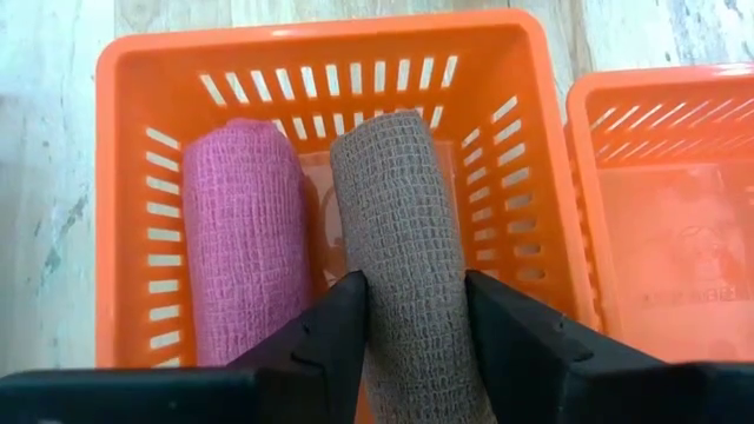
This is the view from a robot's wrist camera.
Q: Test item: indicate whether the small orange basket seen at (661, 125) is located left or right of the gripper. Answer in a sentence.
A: Relative to the gripper, the small orange basket seen at (661, 125) is on the right.
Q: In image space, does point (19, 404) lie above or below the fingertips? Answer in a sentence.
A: Point (19, 404) appears below the fingertips in the frame.
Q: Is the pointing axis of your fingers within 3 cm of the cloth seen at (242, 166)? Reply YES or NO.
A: NO
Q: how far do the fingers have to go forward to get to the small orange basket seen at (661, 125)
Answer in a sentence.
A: Along the tool axis, the small orange basket seen at (661, 125) sits beyond the tool tip by 2.8 cm.
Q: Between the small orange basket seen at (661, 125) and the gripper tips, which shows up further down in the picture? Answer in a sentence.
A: The gripper tips are further down in the picture.
